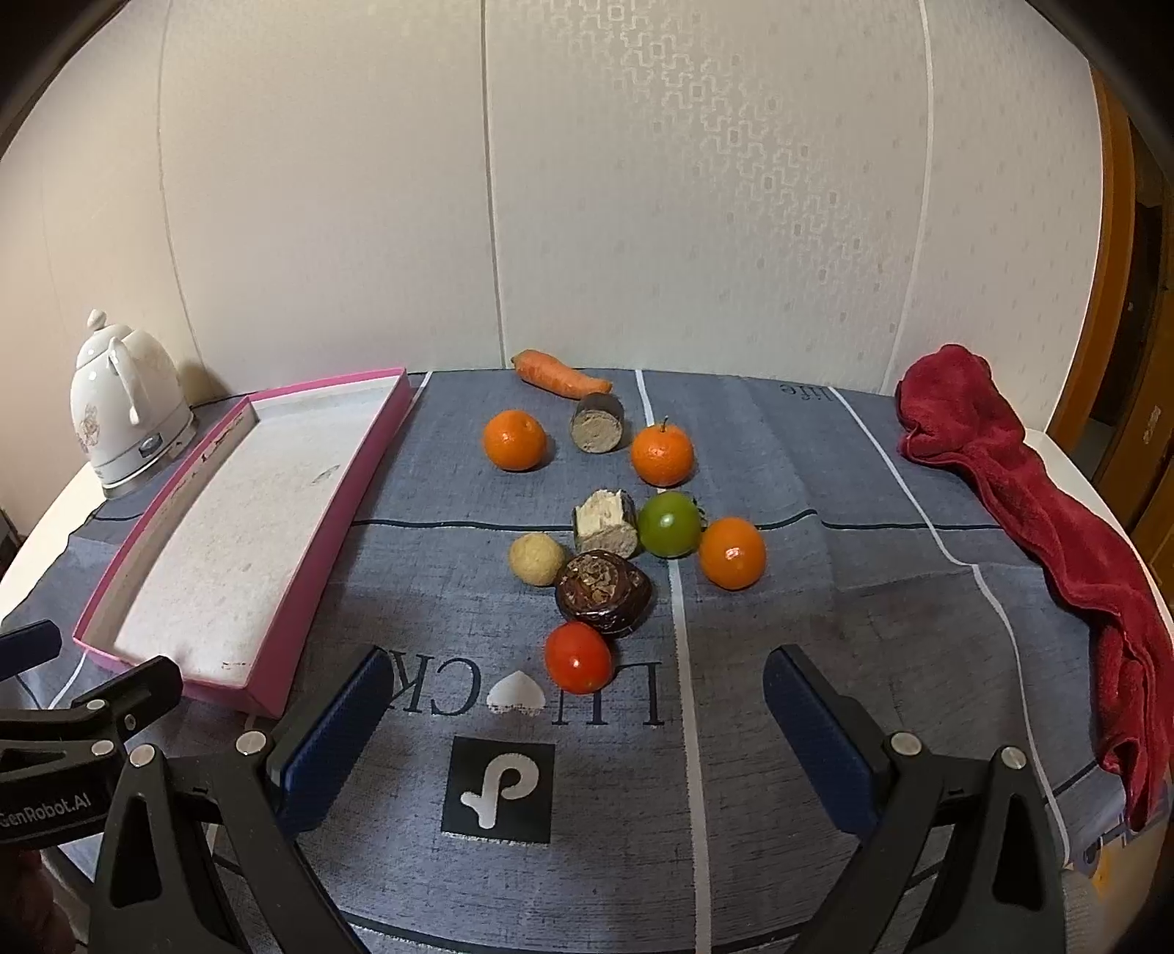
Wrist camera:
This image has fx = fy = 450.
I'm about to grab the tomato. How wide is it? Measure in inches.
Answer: 1.2 inches
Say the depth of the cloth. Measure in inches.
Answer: 8.3 inches
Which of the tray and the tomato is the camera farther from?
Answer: the tray
